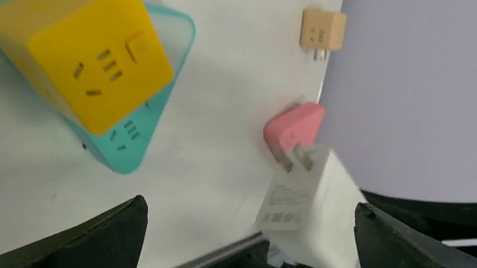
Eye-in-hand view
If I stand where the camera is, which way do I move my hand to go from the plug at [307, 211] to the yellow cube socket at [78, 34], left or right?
Left.
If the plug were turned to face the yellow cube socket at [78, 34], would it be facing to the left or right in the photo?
Left.
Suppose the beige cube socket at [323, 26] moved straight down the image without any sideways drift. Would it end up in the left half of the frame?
No.
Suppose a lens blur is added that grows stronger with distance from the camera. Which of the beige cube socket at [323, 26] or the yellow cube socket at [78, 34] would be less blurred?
The yellow cube socket.
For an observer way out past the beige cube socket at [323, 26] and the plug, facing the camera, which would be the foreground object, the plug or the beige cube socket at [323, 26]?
The beige cube socket.
